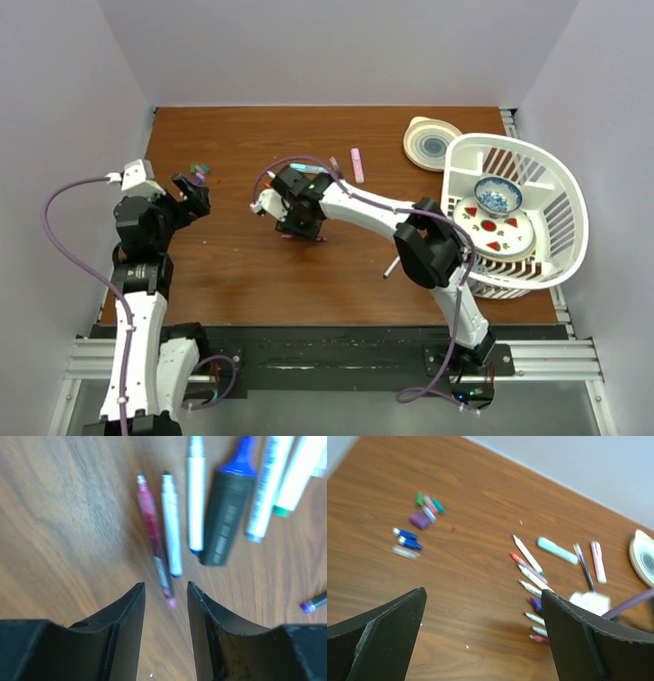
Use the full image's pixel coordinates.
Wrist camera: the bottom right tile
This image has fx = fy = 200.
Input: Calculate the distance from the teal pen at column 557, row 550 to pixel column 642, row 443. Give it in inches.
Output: approximately 13.5 in
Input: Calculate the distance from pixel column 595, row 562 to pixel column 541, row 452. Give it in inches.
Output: approximately 13.4 in
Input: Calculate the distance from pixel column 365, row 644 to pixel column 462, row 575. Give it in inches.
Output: approximately 11.9 in
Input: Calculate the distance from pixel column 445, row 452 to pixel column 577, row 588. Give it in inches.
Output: approximately 18.3 in
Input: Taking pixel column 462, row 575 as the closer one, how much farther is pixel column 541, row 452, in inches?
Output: approximately 6.7 in
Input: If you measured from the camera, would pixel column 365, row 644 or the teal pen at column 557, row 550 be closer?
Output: pixel column 365, row 644
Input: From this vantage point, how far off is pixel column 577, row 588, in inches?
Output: approximately 19.1 in
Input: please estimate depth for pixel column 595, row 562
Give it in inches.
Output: approximately 21.2 in
